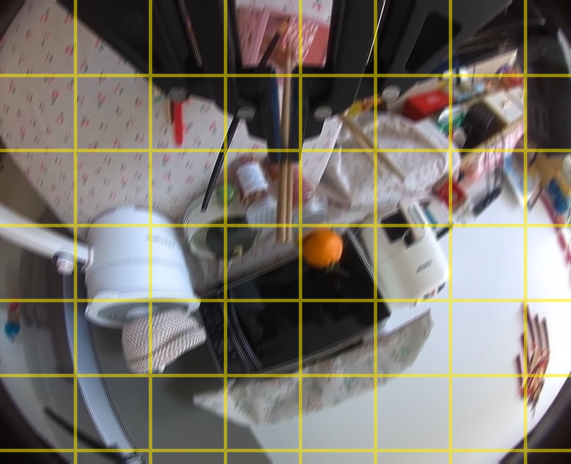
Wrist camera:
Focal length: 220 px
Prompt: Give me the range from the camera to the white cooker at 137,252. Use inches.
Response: 11.5 in.

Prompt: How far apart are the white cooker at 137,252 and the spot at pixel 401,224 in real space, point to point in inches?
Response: 24.5 in.

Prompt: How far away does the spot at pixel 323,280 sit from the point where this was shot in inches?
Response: 19.6 in.

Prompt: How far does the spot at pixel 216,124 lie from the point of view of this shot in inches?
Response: 11.6 in.

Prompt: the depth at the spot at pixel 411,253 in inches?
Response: 20.4 in.

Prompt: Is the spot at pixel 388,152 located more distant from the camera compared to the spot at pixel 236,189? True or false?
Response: True.

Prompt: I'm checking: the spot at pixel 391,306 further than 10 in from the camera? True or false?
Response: True.

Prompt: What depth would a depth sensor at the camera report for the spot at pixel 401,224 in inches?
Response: 21.8 in.

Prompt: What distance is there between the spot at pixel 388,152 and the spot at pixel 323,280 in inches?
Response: 16.2 in.

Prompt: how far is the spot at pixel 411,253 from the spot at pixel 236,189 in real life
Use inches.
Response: 18.8 in.

